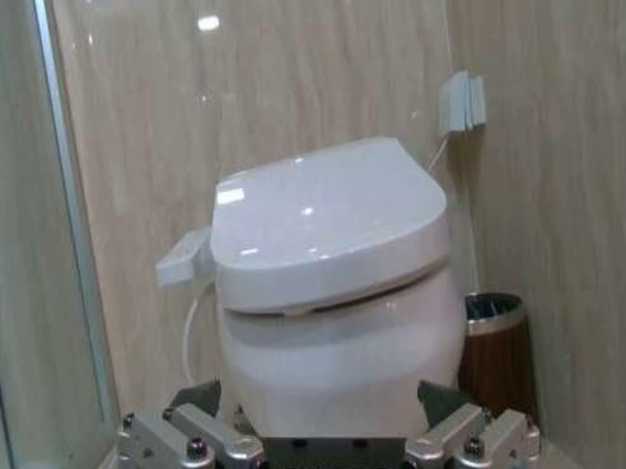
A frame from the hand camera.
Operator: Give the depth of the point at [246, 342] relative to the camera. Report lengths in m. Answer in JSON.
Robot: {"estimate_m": 0.534}
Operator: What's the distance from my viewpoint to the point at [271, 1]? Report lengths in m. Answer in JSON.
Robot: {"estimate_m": 1.174}
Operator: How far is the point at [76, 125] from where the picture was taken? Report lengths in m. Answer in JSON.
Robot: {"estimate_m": 1.110}
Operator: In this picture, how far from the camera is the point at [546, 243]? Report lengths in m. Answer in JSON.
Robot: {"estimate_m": 0.903}
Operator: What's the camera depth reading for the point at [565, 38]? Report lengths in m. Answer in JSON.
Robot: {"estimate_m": 0.782}
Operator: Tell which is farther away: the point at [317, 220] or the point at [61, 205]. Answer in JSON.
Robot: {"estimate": "point at [61, 205]"}
